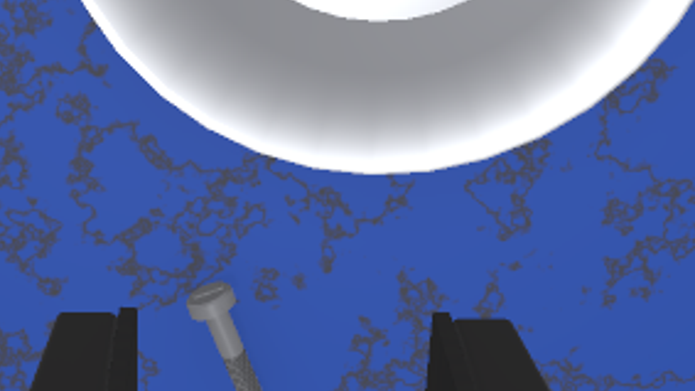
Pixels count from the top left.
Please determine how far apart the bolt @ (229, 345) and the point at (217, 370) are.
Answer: 2.0cm
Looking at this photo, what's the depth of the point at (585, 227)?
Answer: 41.6cm
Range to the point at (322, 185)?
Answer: 40.4cm
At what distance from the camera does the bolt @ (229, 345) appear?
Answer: 40.9cm
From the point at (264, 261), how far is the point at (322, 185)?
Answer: 3.2cm
